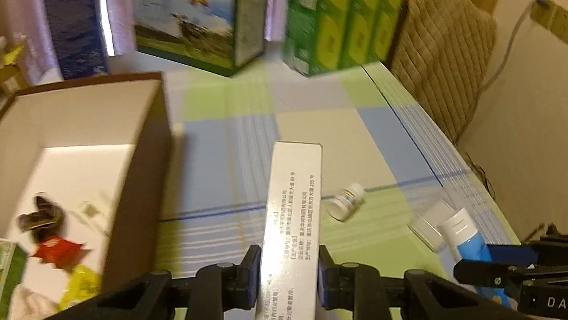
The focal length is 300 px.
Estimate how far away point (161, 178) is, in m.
0.335
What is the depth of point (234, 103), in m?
0.487
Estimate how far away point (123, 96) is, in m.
0.337
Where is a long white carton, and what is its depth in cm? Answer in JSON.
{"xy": [287, 301], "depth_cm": 12.1}
